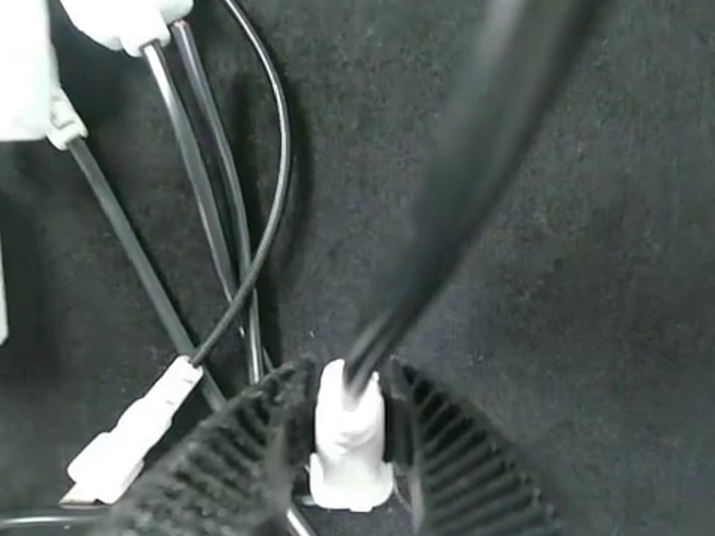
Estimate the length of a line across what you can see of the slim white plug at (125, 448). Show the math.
Physical size ≈ 4.7 cm
Edge pixels: (72, 502), (202, 372)
Size in the image = √((202 − 72)² + (502 − 372)²) = 184 px
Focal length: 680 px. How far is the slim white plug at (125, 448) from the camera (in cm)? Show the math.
Distance = focal length × physical size ÷ size in the image = 680 × 4.7 ÷ 184 = 17.4 cm
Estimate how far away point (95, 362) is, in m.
0.19
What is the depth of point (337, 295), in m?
0.18
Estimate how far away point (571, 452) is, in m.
0.17
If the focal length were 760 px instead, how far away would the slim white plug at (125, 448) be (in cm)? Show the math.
Distance = focal length × physical size ÷ size in the image = 760 × 4.7 ÷ 184 = 19.4 cm
